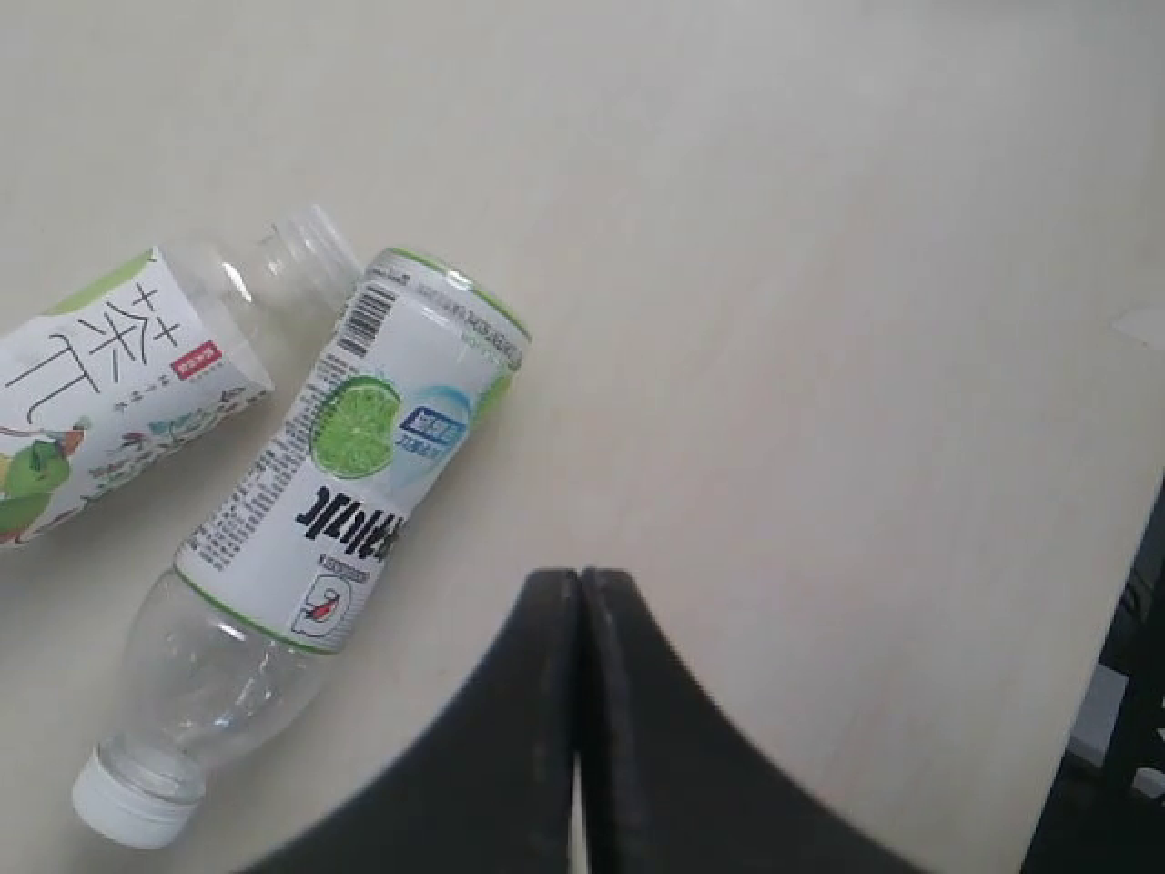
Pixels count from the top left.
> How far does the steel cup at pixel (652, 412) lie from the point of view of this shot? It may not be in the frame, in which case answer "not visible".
not visible
